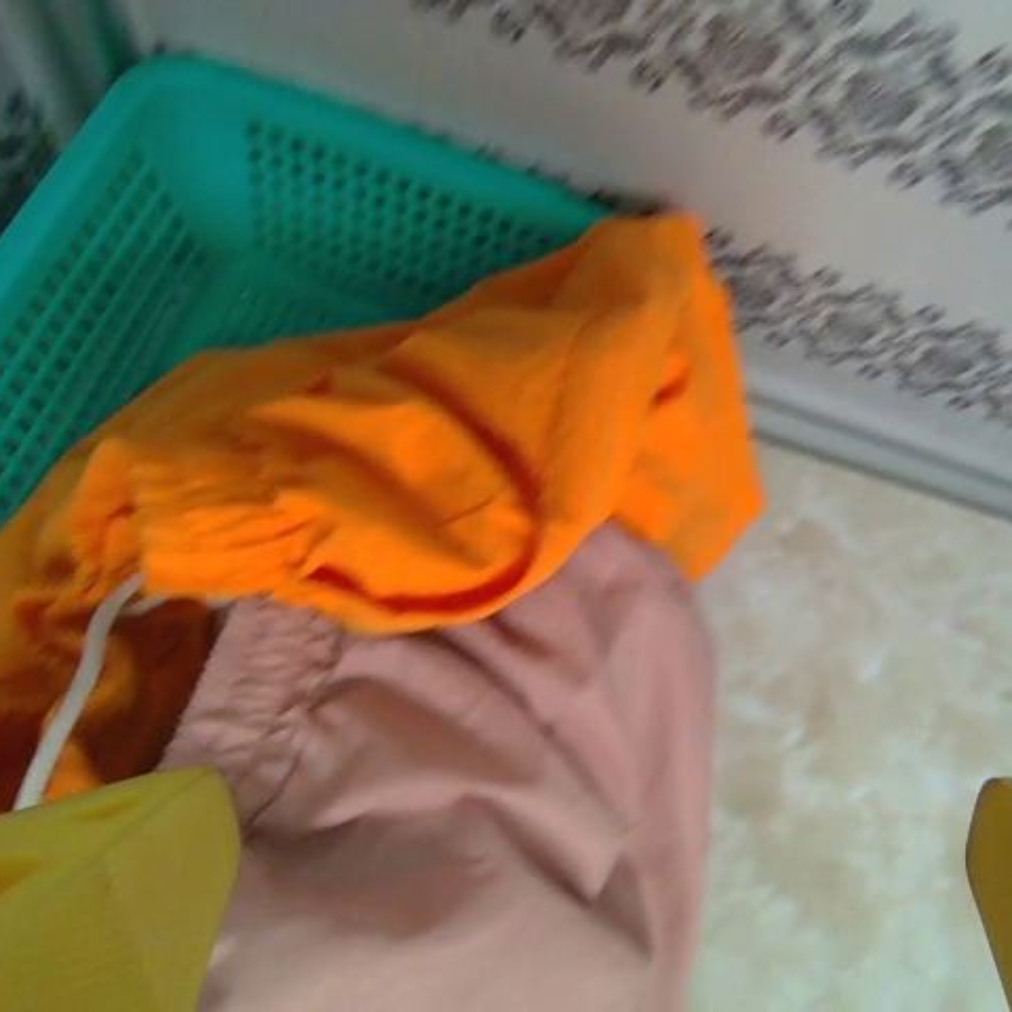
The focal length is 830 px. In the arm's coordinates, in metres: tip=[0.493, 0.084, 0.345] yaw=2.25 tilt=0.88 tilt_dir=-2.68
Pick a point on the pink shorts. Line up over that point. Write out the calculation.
Pink shorts: at (464, 800)
Going straight down, the gripper lands at: (450, 842)
Gap right in the image ~ 0.004 m
Gap up in the image ~ 0.012 m
Image right, in the arm's axes = (cos(yaw), sin(yaw)) = (cos(2.25), sin(2.25)) = (-0.628, 0.778)
Image up, in the arm's axes = (-sin(yaw), cos(yaw)) = (-0.778, -0.628)
Move = gap right * image right + gap up * image up = 0.004 * (-0.628, 0.778) + 0.012 * (-0.778, -0.628) = (-0.012, -0.004) m
New position = tip + move = (0.493, 0.084) + (-0.012, -0.004) = (0.481, 0.080) m
Length of the move = sqrt((-0.012)**2 + (-0.004)**2) = 0.013 m
Lined up to begin with (within 0.02 m)? 0.013 < 0.02, so yes
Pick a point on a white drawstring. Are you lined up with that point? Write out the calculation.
White drawstring: at (68, 713)
Going straight down, the gripper lands at: (450, 842)
Gap right in the image ~ -0.115 m
Gap up in the image ~ 0.033 m
Image right, in the arm's axes = (cos(yaw), sin(yaw)) = (cos(2.25), sin(2.25)) = (-0.628, 0.778)
Image up, in the arm's axes = (-sin(yaw), cos(yaw)) = (-0.778, -0.628)
Move = gap right * image right + gap up * image up = -0.115 * (-0.628, 0.778) + 0.033 * (-0.778, -0.628) = (0.047, -0.110) m
New position = tip + move = (0.493, 0.084) + (0.047, -0.110) = (0.540, -0.026) m
Length of the move = sqrt(0.047**2 + (-0.110)**2) = 0.120 m
Lined up (within 0.02 m)? 0.120 >= 0.02, so no
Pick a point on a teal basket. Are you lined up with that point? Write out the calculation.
Teal basket: at (129, 254)
Going straight down, the gripper lands at: (450, 842)
Gap right in the image ~ -0.162 m
Gap up in the image ~ 0.254 m
Image right, in the arm's axes = (cos(yaw), sin(yaw)) = (cos(2.25), sin(2.25)) = (-0.628, 0.778)
Image up, in the arm's axes = (-sin(yaw), cos(yaw)) = (-0.778, -0.628)
Move = gap right * image right + gap up * image up = -0.162 * (-0.628, 0.778) + 0.254 * (-0.778, -0.628) = (-0.096, -0.286) m
New position = tip + move = (0.493, 0.084) + (-0.096, -0.286) = (0.397, -0.202) m
Length of the move = sqrt((-0.096)**2 + (-0.286)**2) = 0.302 m
Lined up (within 0.02 m)? 0.302 >= 0.02, so no
